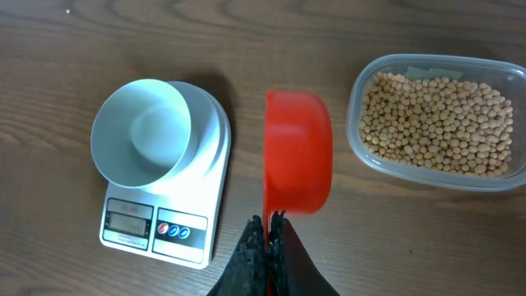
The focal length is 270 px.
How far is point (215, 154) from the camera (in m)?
0.314
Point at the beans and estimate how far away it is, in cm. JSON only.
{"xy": [436, 124], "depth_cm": 25.5}
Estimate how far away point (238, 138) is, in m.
0.348
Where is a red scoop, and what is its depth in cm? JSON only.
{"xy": [297, 152], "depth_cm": 10.1}
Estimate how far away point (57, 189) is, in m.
0.386
